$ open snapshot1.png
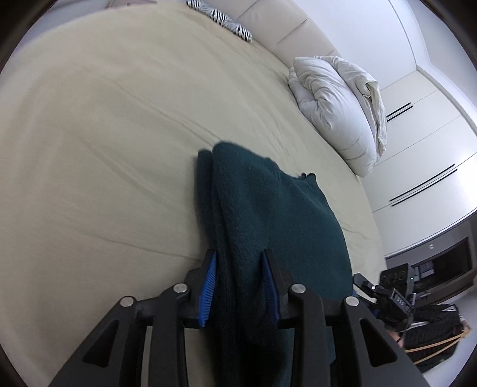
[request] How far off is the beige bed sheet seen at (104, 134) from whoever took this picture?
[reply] approximately 118 mm
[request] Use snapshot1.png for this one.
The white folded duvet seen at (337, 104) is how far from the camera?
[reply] approximately 560 mm
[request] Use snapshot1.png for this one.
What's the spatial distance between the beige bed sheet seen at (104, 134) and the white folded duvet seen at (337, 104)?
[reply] approximately 748 mm
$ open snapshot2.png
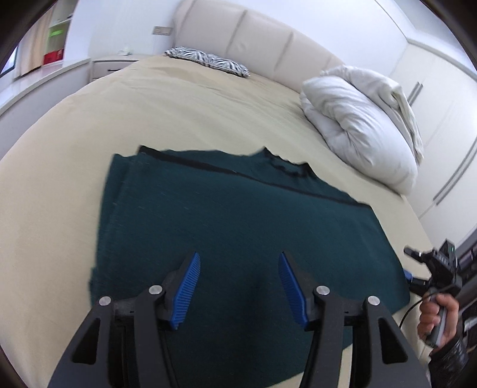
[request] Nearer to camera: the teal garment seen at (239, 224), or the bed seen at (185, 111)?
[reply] the teal garment
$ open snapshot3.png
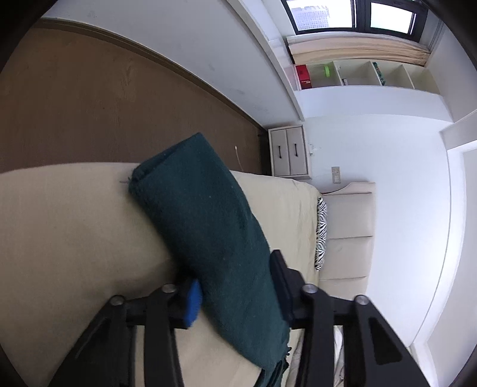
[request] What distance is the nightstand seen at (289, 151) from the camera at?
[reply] approximately 1637 mm
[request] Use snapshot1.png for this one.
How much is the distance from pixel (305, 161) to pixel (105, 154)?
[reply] approximately 392 mm
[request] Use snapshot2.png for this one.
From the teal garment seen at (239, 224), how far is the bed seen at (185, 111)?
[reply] approximately 279 mm
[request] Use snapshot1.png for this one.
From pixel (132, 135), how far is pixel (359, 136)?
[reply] approximately 849 mm
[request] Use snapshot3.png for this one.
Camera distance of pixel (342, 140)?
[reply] approximately 1832 mm
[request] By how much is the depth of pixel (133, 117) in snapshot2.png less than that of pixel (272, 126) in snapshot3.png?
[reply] 1394 mm
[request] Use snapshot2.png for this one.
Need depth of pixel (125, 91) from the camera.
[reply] approximately 314 mm
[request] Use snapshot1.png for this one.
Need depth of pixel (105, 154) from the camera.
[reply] approximately 115 mm
